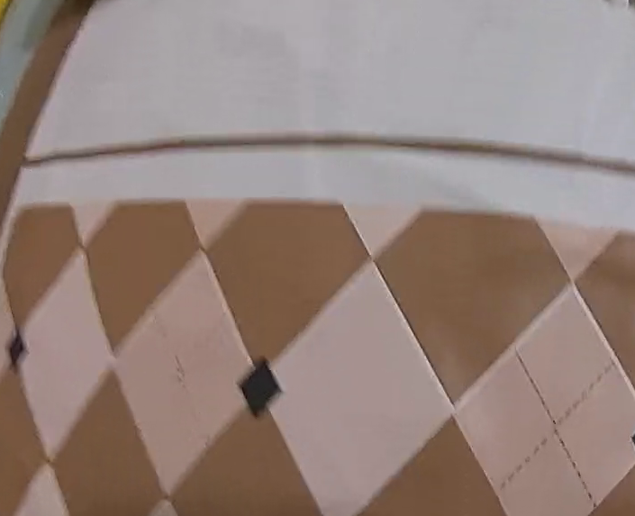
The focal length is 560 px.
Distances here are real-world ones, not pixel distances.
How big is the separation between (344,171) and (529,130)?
0.06 meters

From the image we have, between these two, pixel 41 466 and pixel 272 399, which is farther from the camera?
pixel 41 466

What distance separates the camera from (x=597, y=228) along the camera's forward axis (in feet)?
0.49

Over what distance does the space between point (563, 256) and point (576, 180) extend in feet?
0.08

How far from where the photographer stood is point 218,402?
17.0 cm

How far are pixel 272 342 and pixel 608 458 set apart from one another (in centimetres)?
10.6

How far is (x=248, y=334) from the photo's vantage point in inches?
6.84

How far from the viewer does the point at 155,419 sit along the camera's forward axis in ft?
0.58

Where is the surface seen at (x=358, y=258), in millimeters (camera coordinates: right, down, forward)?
(12, 0, 170)

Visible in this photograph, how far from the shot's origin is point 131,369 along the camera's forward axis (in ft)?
0.61

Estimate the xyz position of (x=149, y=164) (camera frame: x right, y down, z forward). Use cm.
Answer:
(-6.6, -3.8, 20.9)

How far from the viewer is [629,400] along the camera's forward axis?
0.13 meters

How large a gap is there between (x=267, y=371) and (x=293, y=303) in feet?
0.07

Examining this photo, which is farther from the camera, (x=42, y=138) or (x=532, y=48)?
(x=42, y=138)

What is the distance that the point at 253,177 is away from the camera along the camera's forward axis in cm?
19.1

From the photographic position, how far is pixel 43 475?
18.7 centimetres

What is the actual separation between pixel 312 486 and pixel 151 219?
0.366ft

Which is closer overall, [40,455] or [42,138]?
[40,455]

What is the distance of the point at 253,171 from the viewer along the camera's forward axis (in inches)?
7.53

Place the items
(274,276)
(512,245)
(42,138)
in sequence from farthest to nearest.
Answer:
(42,138), (274,276), (512,245)

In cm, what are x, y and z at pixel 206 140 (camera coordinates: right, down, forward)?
(-4.2, -4.5, 20.3)

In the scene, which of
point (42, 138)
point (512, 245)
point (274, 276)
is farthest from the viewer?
point (42, 138)

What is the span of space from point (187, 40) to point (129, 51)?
33mm
